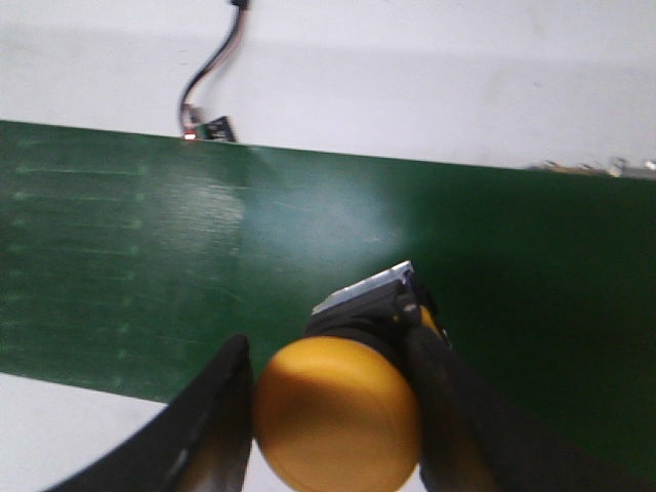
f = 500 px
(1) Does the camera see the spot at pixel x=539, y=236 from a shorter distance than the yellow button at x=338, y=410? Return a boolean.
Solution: false
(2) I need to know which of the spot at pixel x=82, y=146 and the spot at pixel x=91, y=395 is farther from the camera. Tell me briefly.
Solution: The spot at pixel x=91, y=395, I'd say.
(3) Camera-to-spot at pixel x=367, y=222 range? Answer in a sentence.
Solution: That's 247 mm.
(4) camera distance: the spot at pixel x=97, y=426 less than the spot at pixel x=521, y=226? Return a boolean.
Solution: false
